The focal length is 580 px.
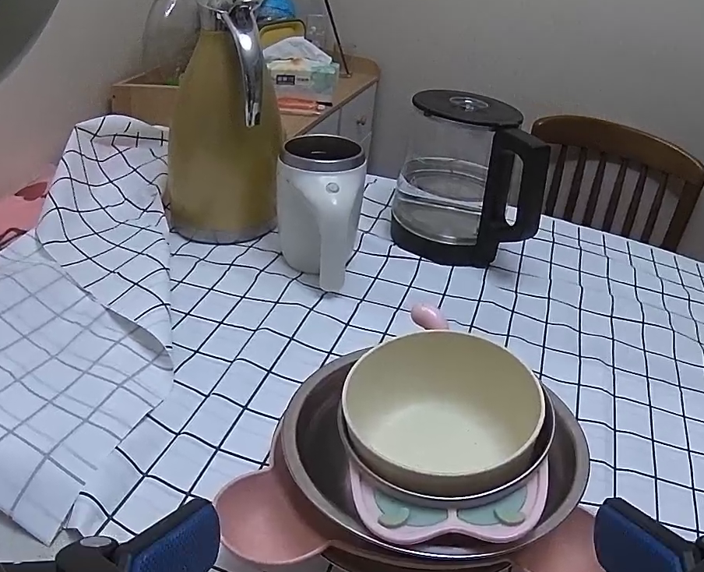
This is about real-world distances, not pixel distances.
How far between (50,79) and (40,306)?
0.49m

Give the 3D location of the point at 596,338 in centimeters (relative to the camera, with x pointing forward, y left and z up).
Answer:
(57.5, -25.6, -5.1)

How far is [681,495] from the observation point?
402 millimetres

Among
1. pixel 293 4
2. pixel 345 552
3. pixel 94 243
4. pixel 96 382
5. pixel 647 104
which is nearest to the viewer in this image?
pixel 345 552

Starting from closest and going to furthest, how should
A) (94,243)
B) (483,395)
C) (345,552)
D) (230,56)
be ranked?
(345,552) < (483,395) < (230,56) < (94,243)

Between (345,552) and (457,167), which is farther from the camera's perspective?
(457,167)

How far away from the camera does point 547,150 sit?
1.848 feet

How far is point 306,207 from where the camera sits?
1.857 feet

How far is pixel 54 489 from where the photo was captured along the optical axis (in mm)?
347

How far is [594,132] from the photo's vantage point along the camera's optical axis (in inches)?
49.72

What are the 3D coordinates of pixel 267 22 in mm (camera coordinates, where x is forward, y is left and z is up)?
(1123, 183, 551)

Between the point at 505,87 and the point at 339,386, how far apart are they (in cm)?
113.9

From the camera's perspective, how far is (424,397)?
344mm

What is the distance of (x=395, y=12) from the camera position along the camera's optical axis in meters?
1.30

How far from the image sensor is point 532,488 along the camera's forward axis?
0.28 m

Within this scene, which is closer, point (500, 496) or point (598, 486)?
point (500, 496)

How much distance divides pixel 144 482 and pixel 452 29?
122.9cm

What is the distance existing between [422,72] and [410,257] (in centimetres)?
84.2

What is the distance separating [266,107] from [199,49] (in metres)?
0.10

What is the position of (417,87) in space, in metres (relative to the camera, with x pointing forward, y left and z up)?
(1.379, -0.150, 0.492)

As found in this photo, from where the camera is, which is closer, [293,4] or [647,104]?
[647,104]

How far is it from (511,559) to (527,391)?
3.71 inches

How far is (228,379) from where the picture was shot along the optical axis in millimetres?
482
